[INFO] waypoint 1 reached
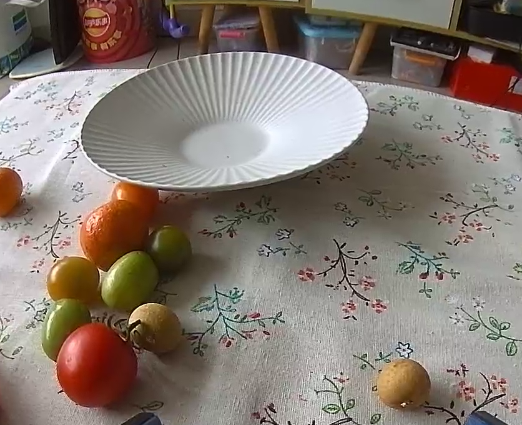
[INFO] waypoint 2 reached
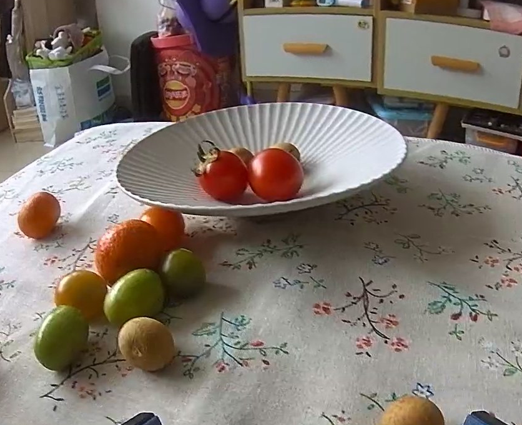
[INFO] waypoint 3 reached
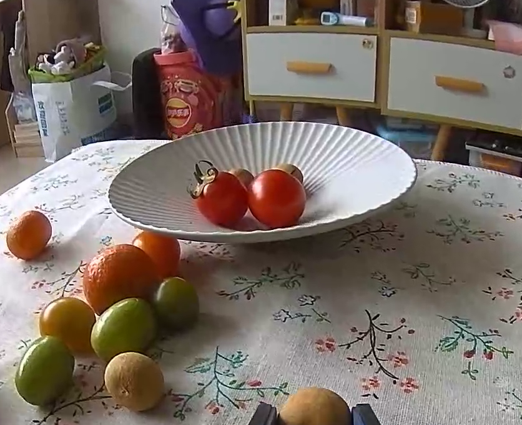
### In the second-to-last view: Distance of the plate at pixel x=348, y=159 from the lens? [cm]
35.0

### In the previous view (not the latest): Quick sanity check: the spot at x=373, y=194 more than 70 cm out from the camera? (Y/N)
N

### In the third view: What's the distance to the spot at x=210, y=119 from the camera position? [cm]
147.4

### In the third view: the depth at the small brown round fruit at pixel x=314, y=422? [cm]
12.2

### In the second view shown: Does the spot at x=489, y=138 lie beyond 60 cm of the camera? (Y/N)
Y

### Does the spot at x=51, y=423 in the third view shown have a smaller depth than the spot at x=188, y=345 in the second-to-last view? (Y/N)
Y

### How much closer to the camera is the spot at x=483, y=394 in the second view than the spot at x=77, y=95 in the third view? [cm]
135.7

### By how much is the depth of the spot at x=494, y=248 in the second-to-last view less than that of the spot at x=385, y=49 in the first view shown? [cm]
97.0

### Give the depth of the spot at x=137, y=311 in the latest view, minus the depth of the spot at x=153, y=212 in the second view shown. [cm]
-8.3

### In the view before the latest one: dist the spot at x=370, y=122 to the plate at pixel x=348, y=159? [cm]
4.7

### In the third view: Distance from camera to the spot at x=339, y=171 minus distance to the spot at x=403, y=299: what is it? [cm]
11.0

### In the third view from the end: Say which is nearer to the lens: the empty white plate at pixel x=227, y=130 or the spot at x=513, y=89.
empty white plate at pixel x=227, y=130

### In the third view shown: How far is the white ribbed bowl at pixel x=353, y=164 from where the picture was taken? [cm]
35.0

